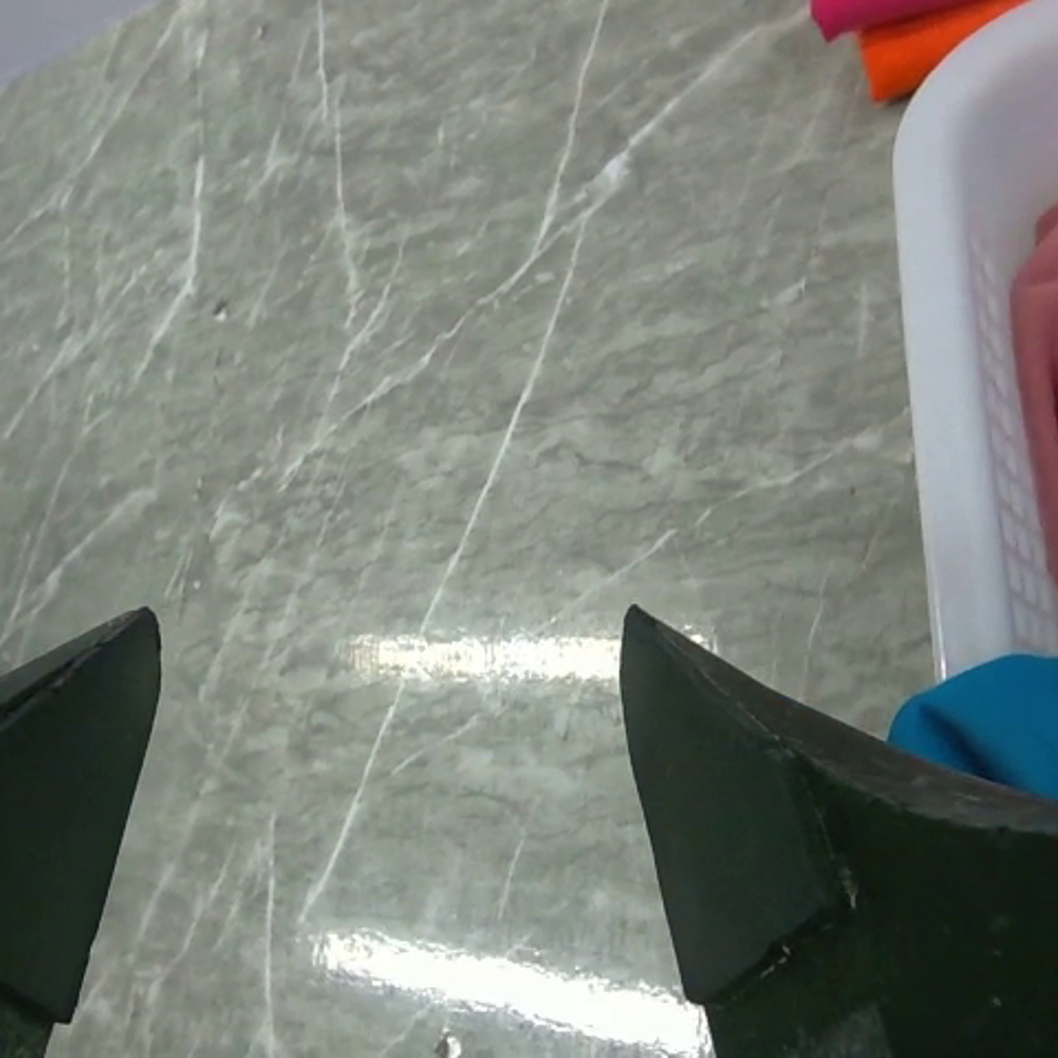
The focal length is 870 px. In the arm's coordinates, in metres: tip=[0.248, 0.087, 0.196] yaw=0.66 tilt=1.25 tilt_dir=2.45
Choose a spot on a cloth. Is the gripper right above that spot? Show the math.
Cloth: at (1012, 721)
Spot straight below the gripper: (700, 718)
Error right in the image ≈ 0.089 m
Error up in the image ≈ -0.013 m
Image right, in the arm's axes = (cos(yaw), sin(yaw)) = (cos(0.66), sin(0.66)) = (0.790, 0.613)
Image up, in the arm's axes = (-sin(yaw), cos(yaw)) = (-0.613, 0.790)
Move = error right × image right + error up × image up = 0.089 × (0.790, 0.613) + (-0.013) × (-0.613, 0.790) = (0.078, 0.044) m
Goal = tip + move = (0.248, 0.087) + (0.078, 0.044) = (0.326, 0.131) m
Distance to move = √(0.078² + 0.044²) = 0.090 m
Lined up (within 0.02 m)? 0.090 ≥ 0.02, so no
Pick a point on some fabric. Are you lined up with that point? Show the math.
Fabric: at (1056, 292)
Spot straight below the gripper: (700, 718)
Error right in the image ≈ 0.117 m
Error up in the image ≈ 0.099 m
Image right, in the arm's axes = (cos(yaw), sin(yaw)) = (cos(0.66), sin(0.66)) = (0.790, 0.613)
Image up, in the arm's axes = (-sin(yaw), cos(yaw)) = (-0.613, 0.790)
Move = error right × image right + error up × image up = 0.117 × (0.790, 0.613) + 0.099 × (-0.613, 0.790) = (0.032, 0.150) m
Goal = tip + move = (0.248, 0.087) + (0.032, 0.150) = (0.280, 0.237) m
Distance to move = √(0.032² + 0.150²) = 0.153 m
Lined up (within 0.02 m)? 0.153 ≥ 0.02, so no
